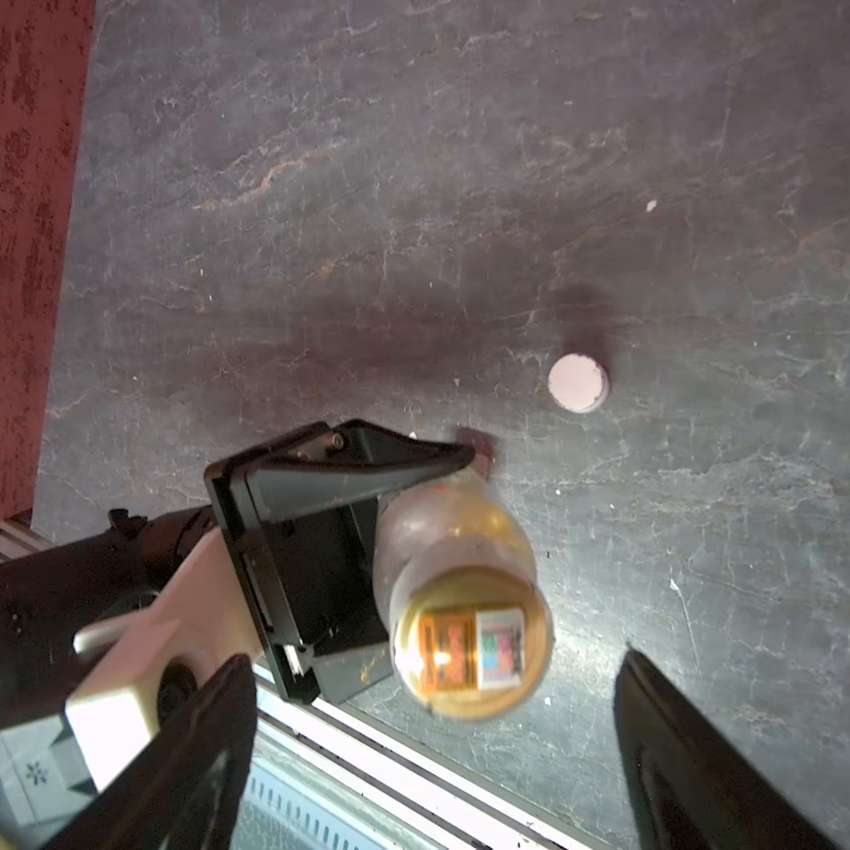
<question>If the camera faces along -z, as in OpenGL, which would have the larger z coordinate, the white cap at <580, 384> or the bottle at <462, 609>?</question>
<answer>The bottle.</answer>
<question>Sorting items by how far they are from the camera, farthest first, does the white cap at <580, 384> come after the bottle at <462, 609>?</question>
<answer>No.</answer>
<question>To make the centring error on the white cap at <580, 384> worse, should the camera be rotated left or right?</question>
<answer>Left.</answer>
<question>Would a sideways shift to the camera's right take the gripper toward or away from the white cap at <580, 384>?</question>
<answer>Toward.</answer>
